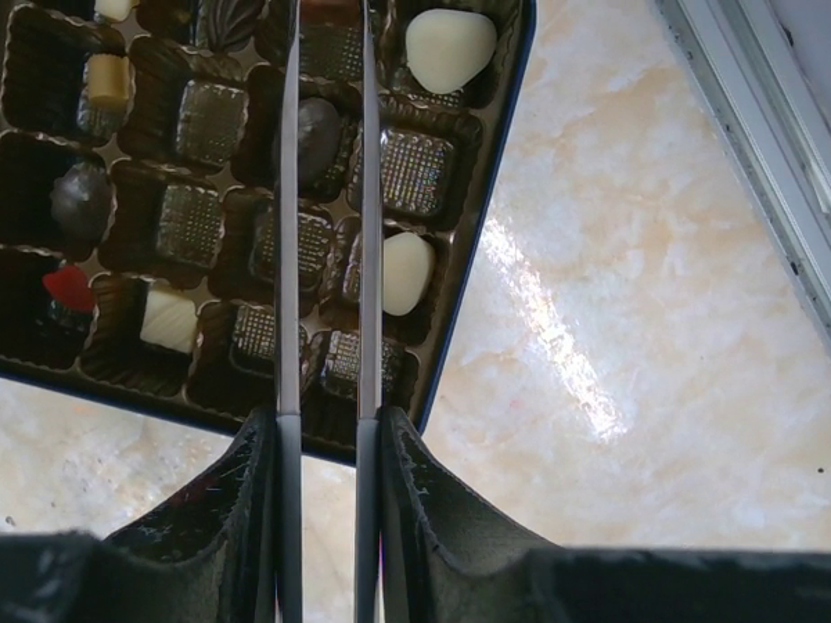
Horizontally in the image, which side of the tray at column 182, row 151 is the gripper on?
right
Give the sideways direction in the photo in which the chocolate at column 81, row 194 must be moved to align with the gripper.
right
